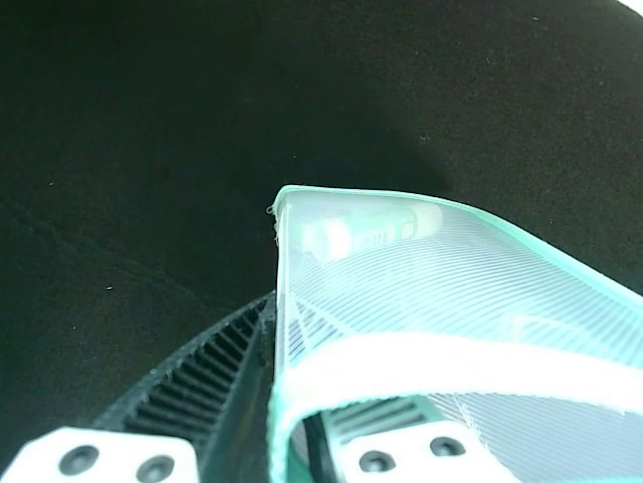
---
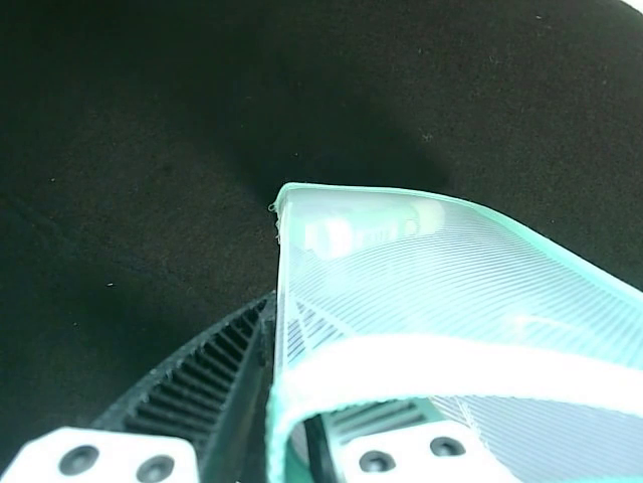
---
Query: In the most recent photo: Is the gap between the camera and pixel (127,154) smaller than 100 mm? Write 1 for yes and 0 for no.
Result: 0
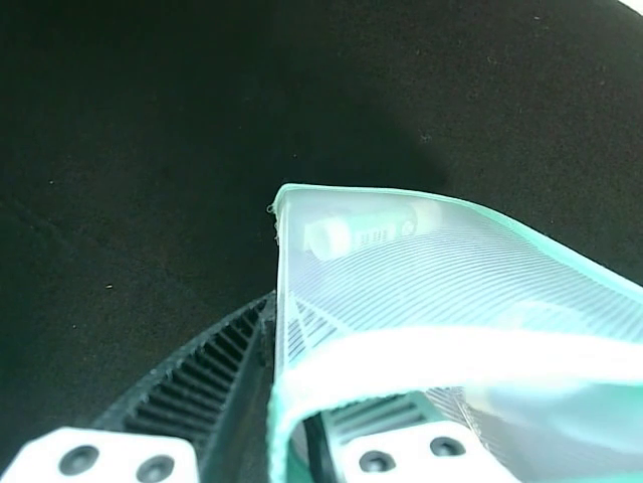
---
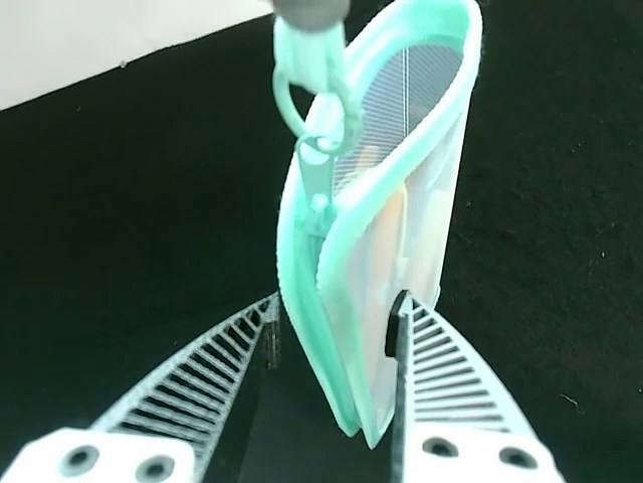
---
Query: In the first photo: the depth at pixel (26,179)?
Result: 205 mm
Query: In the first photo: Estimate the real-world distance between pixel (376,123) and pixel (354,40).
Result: 39 mm
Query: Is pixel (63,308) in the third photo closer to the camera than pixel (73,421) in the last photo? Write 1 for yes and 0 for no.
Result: 1
